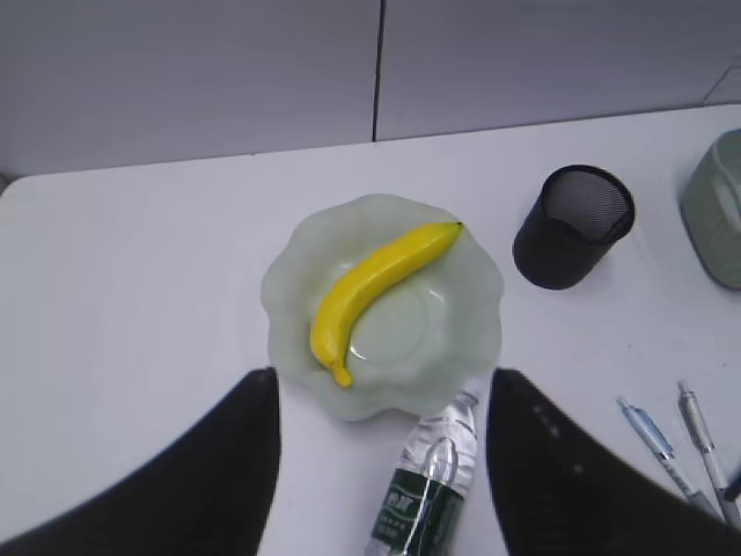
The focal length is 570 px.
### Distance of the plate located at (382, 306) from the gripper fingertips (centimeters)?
43.4

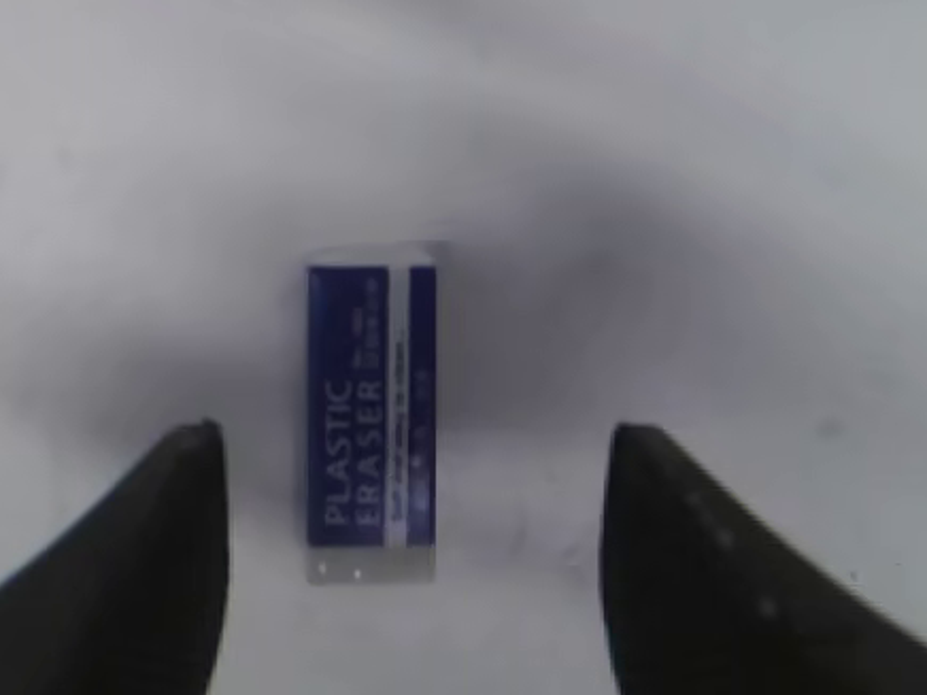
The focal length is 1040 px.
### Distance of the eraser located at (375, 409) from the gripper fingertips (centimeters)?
3.6

